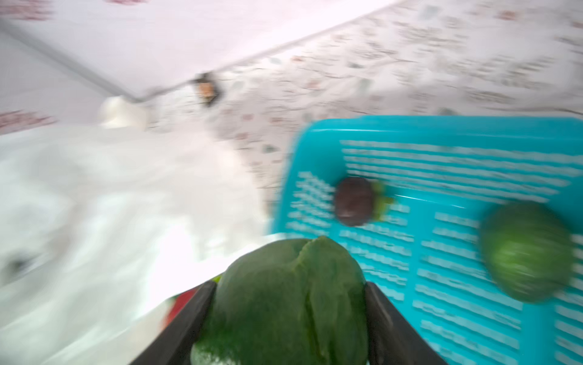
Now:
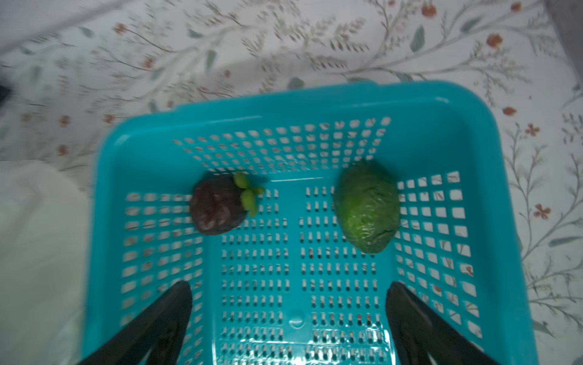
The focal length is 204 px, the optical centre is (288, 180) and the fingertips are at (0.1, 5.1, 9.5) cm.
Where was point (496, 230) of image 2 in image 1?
out of view
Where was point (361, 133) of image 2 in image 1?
[544, 168]
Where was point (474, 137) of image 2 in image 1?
out of view
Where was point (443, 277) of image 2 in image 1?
out of view
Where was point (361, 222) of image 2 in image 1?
[518, 260]
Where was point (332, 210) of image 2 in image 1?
[463, 242]
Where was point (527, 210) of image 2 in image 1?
out of view
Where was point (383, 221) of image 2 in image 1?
[549, 268]
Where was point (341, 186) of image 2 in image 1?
[492, 219]
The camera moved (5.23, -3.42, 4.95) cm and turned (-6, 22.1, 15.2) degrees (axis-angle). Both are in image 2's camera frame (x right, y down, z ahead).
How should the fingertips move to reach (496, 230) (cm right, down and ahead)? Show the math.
In image 1: out of view, so can't triangulate
Depth by eye ≈ 10.7 cm
Right of the camera = (x - centre x) * depth / focal length = (496 - 288) * 10.7 / 204 = 10.9 cm
Down from the camera = (y - centre y) * depth / focal length = (230 - 180) * 10.7 / 204 = 2.6 cm
Offset = (right, down, depth) - fingertips = (10.9, 2.6, 10.7) - (0.1, 5.1, 9.5) = (10.8, -2.5, 1.2) cm
Between the fingers? no
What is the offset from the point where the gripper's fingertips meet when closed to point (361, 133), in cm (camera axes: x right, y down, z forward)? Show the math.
In image 1: (544, 168)
Lens distortion: small
With the camera's turn undone = (544, 168) rotated by (6, -22.1, -15.2) degrees = (396, 112)
Parallax in x = 396 - 361 = 35 px
Pixels from centre = 396 - 288 = 108 px
Depth = (focal length * move right - pixels from centre * move ahead) / parallax = (204 * 5.23 - 108 * 4.95) / 35 = (1066.92 - 534.6) / 35 = 532.32 / 35 = 15.2 cm
Right of the camera ≈ 5.4 cm
Down from the camera ≈ -3.3 cm
Offset = (right, down, depth) - fingertips = (5.4, -3.3, 15.2) - (0.1, 5.1, 9.5) = (5.3, -8.4, 5.7) cm
Between the fingers? no
